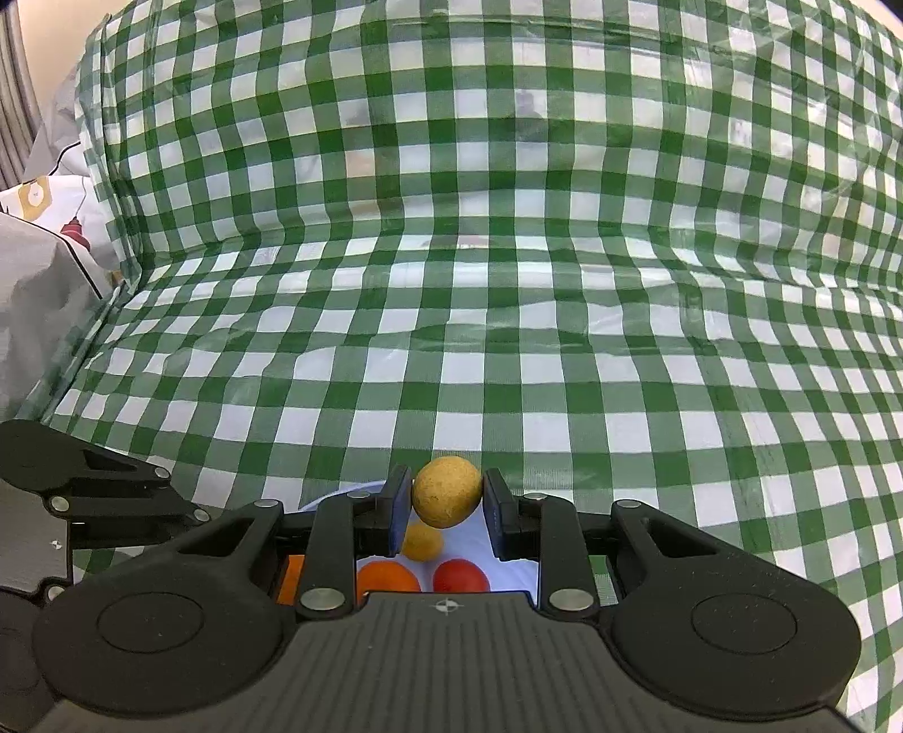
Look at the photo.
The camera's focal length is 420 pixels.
### In a vertically flipped version of this photo, is the green-and-white checked cloth at column 587, row 248 on the right or left?
right

### Is the right half of the image free of the part of the green-and-white checked cloth at column 587, row 248?
no

